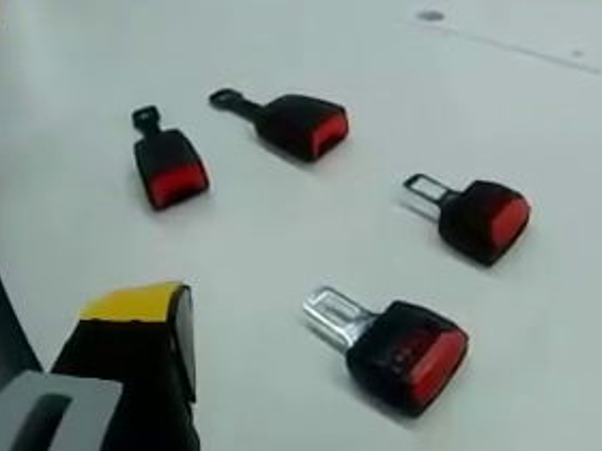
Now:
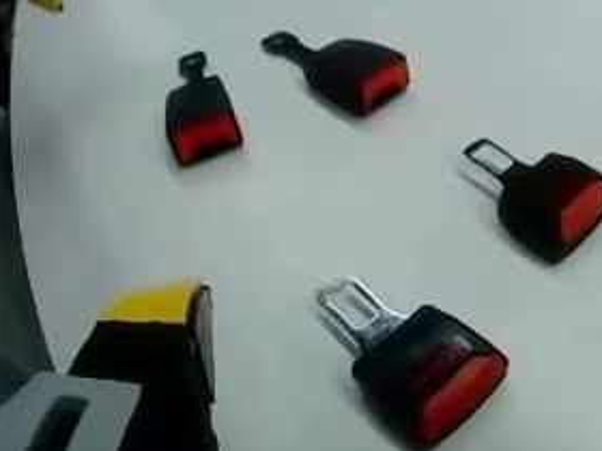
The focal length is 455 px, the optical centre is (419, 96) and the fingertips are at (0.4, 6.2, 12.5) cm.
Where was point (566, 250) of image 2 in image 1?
[498, 254]
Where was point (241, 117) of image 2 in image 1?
[206, 164]
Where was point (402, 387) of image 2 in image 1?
[389, 363]
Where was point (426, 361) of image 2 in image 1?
[406, 341]
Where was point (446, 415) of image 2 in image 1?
[429, 383]
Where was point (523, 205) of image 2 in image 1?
[458, 221]
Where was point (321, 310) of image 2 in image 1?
[305, 317]
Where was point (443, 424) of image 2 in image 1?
[427, 391]
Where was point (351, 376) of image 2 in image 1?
[343, 363]
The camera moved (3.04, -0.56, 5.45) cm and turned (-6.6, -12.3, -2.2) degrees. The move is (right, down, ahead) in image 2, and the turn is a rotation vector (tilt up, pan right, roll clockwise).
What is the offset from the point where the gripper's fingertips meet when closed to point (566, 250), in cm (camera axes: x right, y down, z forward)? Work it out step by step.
Same point in image 1: (498, 254)
Lens distortion: large, but it mostly cancels out here
With the camera's turn undone = (498, 254) rotated by (6.6, 12.3, 2.2) degrees = (594, 210)
Disparity in y = 210 - 250 = -40 px
Pixels from centre = 210 - 96 = 114 px
Depth = (focal length · move down - pixels from centre · move ahead) / disparity = (455 · (-0.56) - 114 · 5.45) / (-40) = (-254.8 - 621.3) / (-40) = -876.1 / (-40) = 21.9 cm
Right of the camera ≈ 7.7 cm
Down from the camera ≈ 8.0 cm
Offset = (right, down, depth) - fingertips = (7.7, 8.0, 21.9) - (0.4, 6.2, 12.5) = (7.3, 1.8, 9.4) cm
Would the fingertips close on that exact spot? no
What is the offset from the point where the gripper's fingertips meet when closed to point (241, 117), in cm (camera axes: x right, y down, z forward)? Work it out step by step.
Same point in image 1: (206, 164)
Lens distortion: too large to triangulate
Estimated depth ≈ 32.6 cm
Right of the camera ≈ -13.4 cm
Down from the camera ≈ 1.6 cm
Offset = (right, down, depth) - fingertips = (-13.4, 1.6, 32.6) - (0.4, 6.2, 12.5) = (-13.8, -4.6, 20.1) cm
Would the fingertips close on that exact spot? no
